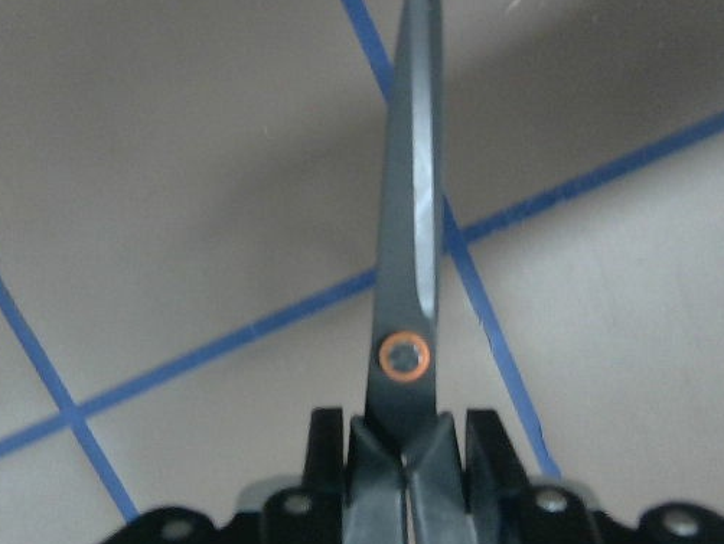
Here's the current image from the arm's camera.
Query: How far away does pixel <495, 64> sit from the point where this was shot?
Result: 33.6 cm
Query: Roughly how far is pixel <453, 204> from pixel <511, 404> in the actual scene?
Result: 11.8 cm
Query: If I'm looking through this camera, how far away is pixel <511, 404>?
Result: 37.6 cm
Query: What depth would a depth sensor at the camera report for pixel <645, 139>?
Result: 34.6 cm
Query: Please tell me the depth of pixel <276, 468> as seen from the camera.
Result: 38.2 cm
